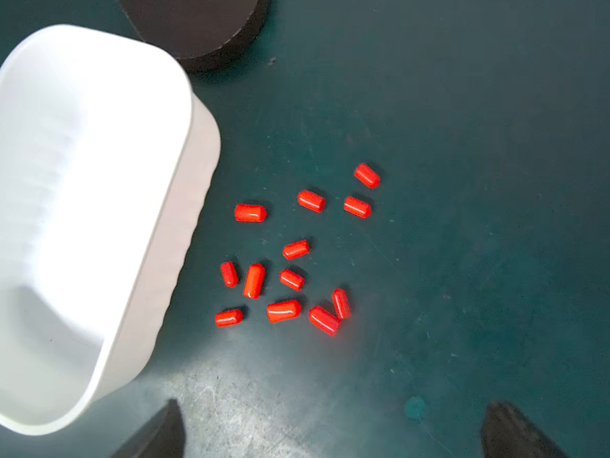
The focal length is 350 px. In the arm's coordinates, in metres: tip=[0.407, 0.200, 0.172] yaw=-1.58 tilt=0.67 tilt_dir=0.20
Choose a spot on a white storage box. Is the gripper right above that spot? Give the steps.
White storage box: at (56, 255)
Going straight down, the gripper lands at: (362, 351)
Gap right in the picture ≈ -0.273 m
Gap up in the picture ≈ 0.068 m
Picture right, in the arm's axes = (cos(yaw), sin(yaw)) = (cos(-1.58), sin(-1.58)) = (-0.009, -1.000)
Picture up, in the arm's axes = (-sin(yaw), cos(yaw)) = (1.000, -0.009)
Move = gap right × picture right + gap up × picture up = -0.273 × (-0.009, -1.000) + 0.068 × (1.000, -0.009) = (0.070, 0.272) m
Goal = tip + move = (0.407, 0.200) + (0.070, 0.272) = (0.477, 0.472) m
Length of the move = √(0.070² + 0.272²) = 0.281 m
Lined up (within 0.02 m)? 0.281 ≥ 0.02, so no
